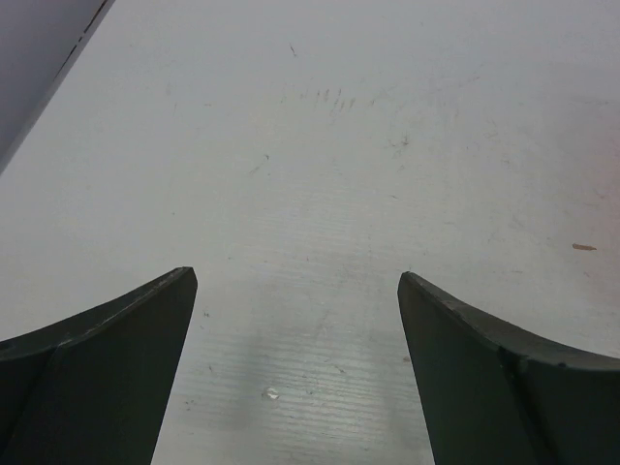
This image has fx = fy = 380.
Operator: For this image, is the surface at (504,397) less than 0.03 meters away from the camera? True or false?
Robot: false
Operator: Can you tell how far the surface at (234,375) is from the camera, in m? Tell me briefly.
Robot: Roughly 0.197 meters.
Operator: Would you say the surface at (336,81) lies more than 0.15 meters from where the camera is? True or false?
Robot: true
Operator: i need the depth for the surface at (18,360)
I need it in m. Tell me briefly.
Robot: The depth is 0.062 meters.
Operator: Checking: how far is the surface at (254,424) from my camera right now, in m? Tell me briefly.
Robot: Close to 0.185 meters.
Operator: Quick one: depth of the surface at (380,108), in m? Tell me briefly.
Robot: Looks like 0.280 meters.
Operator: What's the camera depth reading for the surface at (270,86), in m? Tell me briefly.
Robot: 0.301 meters from the camera.
